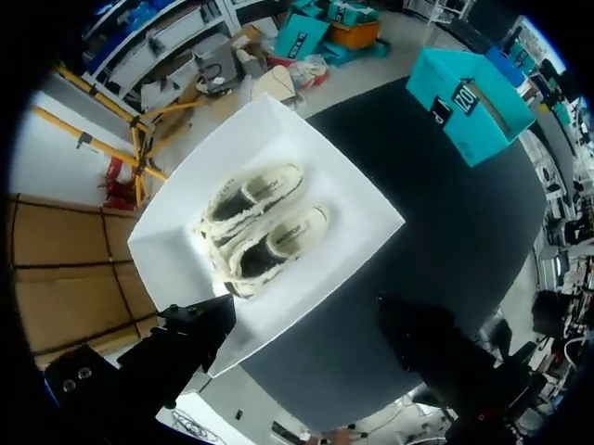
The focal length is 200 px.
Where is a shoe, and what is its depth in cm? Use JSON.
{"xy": [258, 259], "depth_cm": 30.6}
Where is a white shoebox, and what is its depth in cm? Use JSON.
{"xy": [264, 133], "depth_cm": 35.2}
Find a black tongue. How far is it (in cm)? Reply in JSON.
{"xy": [236, 204], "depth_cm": 31.5}
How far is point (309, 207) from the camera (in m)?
0.348
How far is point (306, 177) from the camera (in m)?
0.378
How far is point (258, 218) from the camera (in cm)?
33.4
